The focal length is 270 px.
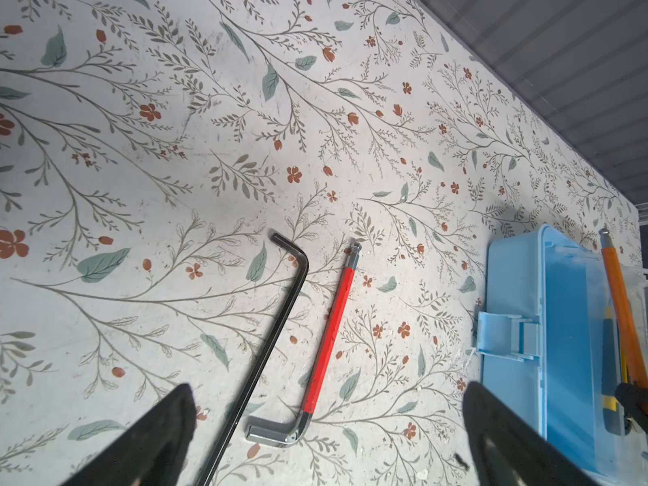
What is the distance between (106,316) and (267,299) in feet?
0.377

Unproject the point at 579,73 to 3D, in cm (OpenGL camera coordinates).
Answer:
(44.6, 27.6, -47.0)

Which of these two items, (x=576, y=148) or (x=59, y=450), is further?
(x=576, y=148)

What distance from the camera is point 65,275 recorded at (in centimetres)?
18.9

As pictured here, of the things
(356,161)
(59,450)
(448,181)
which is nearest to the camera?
(59,450)

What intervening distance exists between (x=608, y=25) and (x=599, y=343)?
0.434 metres

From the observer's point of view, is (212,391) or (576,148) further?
(576,148)

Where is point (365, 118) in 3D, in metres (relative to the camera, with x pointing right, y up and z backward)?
(0.050, 0.140, -0.327)

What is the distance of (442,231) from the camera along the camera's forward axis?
1.163 ft

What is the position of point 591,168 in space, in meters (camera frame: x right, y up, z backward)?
(0.576, 0.150, -0.579)

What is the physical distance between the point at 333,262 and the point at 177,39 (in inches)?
9.36

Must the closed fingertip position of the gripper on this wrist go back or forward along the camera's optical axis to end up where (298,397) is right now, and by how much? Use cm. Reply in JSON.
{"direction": "forward", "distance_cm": 15.1}

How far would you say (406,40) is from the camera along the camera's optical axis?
14.97 inches

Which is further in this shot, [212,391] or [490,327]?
[490,327]

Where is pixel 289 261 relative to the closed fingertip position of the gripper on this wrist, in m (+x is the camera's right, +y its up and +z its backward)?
(-0.033, 0.034, -0.166)

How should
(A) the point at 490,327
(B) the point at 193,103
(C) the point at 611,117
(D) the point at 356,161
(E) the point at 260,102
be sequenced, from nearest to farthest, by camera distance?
(B) the point at 193,103, (E) the point at 260,102, (D) the point at 356,161, (A) the point at 490,327, (C) the point at 611,117

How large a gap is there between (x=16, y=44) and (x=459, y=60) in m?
0.509

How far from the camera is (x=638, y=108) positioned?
0.491m

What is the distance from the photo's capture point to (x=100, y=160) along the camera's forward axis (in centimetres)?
20.8

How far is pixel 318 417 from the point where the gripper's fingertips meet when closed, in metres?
0.183

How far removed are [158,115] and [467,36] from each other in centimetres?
51.2

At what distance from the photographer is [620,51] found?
42.5 centimetres

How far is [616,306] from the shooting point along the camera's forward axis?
306 mm

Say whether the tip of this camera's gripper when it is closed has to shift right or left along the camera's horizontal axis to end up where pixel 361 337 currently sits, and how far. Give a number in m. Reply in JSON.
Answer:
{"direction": "right", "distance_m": 0.038}

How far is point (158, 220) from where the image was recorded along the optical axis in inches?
8.59

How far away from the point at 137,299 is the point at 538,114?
724 mm

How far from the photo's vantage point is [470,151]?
405mm
